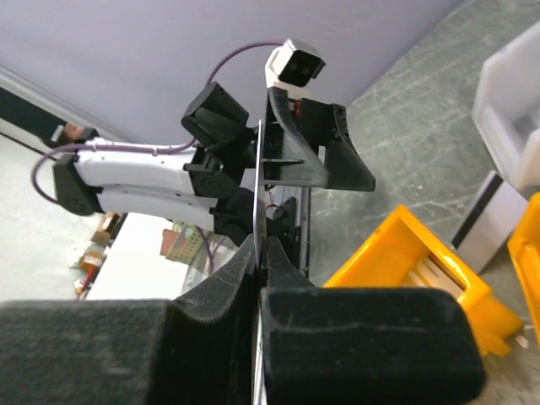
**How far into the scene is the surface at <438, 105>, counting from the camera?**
Its depth is about 45.9 centimeters.

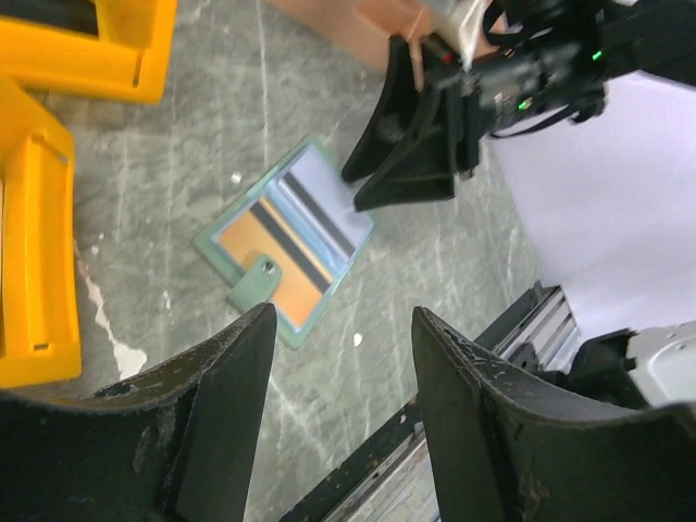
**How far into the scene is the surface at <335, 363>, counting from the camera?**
Its depth is about 33.1 centimeters.

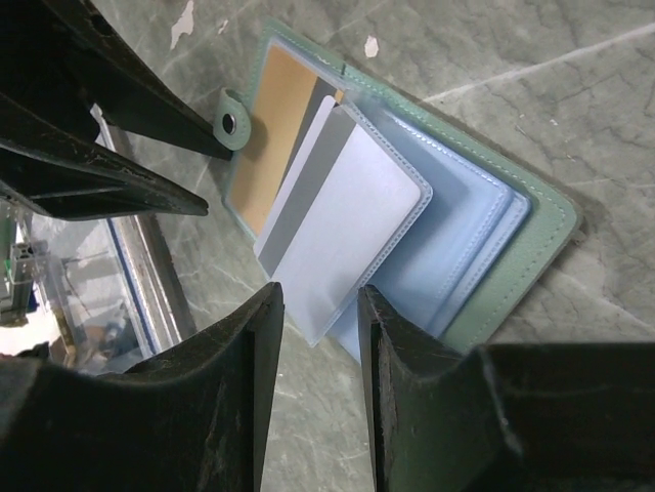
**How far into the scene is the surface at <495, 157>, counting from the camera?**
Its depth is about 12.6 centimeters.

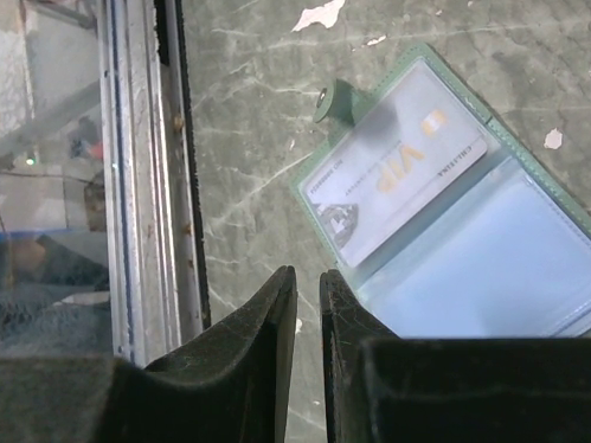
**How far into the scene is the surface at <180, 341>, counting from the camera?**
Its depth is about 33.1 centimeters.

